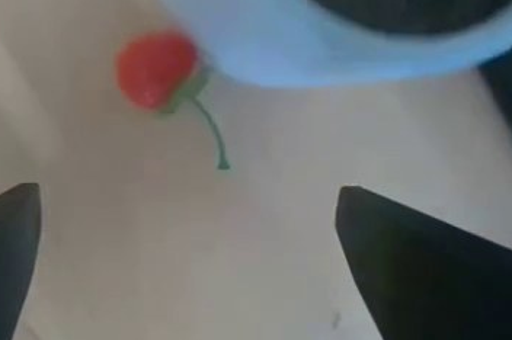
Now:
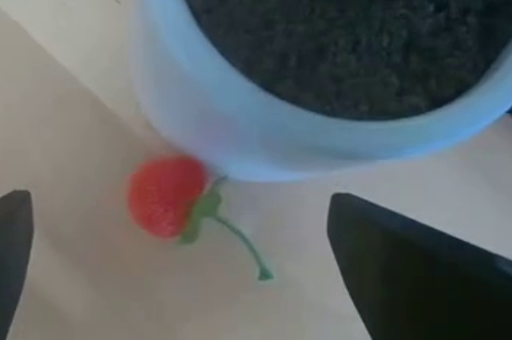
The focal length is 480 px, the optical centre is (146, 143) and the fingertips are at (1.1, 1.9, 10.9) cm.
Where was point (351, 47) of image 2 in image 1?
out of view
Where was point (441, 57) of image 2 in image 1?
out of view
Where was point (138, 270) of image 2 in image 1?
[110, 131]
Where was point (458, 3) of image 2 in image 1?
out of view
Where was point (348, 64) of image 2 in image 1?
out of view
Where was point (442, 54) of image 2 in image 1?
out of view
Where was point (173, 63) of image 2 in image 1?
out of view
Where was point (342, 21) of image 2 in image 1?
out of view
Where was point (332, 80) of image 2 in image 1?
out of view
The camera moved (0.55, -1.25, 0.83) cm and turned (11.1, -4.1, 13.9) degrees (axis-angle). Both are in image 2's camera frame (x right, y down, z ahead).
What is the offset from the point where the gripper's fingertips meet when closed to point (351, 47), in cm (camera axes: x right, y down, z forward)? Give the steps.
Match in image 1: out of view, so can't triangulate
Estimated depth ≈ 9.8 cm
Right of the camera = (x - centre x) · depth / focal length = (351 - 146) · 9.8 / 480 = 4.2 cm
Down from the camera = (y - centre y) · depth / focal length = (47 - 143) · 9.8 / 480 = -2.0 cm
Offset = (right, down, depth) - fingertips = (4.2, -2.0, 9.8) - (1.1, 1.9, 10.9) = (3.1, -3.9, -1.1) cm
Between the fingers? no
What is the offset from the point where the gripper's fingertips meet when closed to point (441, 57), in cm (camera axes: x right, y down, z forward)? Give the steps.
Match in image 1: out of view, so can't triangulate
Estimated depth ≈ 9.8 cm
Right of the camera = (x - centre x) · depth / focal length = (441 - 146) · 9.8 / 480 = 6.0 cm
Down from the camera = (y - centre y) · depth / focal length = (57 - 143) · 9.8 / 480 = -1.8 cm
Offset = (right, down, depth) - fingertips = (6.0, -1.8, 9.8) - (1.1, 1.9, 10.9) = (4.9, -3.7, -1.1) cm
Between the fingers? no
